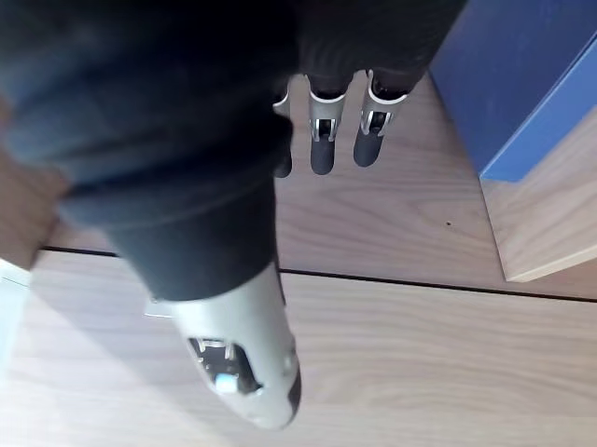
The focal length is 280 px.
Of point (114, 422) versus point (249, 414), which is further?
point (114, 422)

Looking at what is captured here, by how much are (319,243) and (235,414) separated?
14.6 cm

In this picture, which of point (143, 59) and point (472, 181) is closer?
point (143, 59)

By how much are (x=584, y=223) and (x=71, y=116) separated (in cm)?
26.2

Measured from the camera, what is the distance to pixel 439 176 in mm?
294

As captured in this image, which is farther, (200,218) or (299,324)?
(299,324)

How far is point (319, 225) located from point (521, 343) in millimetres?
194

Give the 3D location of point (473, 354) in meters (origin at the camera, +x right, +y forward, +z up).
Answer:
(0.147, 0.228, -0.098)

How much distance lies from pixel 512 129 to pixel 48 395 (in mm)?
386

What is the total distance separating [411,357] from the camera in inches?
8.82

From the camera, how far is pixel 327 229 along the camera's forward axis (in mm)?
258

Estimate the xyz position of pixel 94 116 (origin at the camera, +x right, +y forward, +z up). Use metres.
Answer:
(-0.027, 0.040, 0.016)

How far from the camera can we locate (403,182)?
0.947ft

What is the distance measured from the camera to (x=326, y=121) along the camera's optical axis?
0.511ft

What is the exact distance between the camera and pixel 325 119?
6.09 inches

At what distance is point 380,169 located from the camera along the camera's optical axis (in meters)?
0.294

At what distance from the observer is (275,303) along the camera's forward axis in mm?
69
